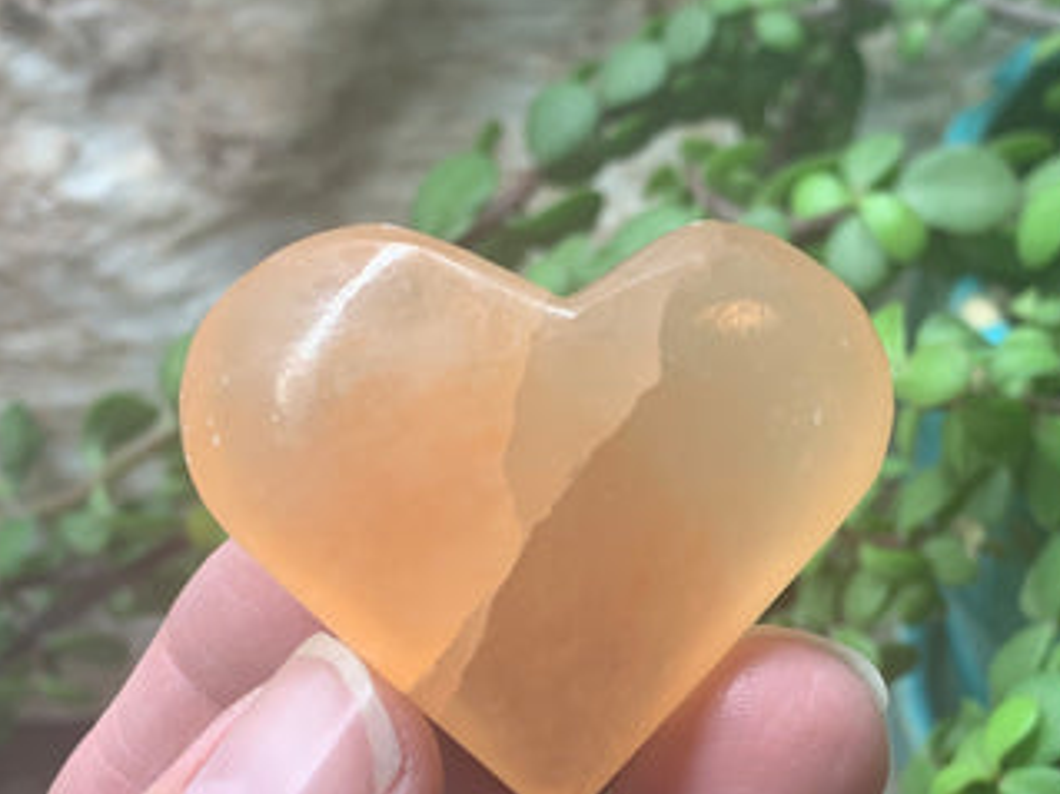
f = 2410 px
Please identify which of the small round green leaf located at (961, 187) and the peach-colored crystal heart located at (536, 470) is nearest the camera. peach-colored crystal heart
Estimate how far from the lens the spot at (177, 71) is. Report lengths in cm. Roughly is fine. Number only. 29
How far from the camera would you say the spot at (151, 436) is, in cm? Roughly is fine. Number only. 28
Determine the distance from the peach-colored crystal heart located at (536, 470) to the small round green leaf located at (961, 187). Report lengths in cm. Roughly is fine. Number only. 8
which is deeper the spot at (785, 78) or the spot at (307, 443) spot at (785, 78)
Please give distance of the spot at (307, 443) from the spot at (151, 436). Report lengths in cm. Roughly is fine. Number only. 11
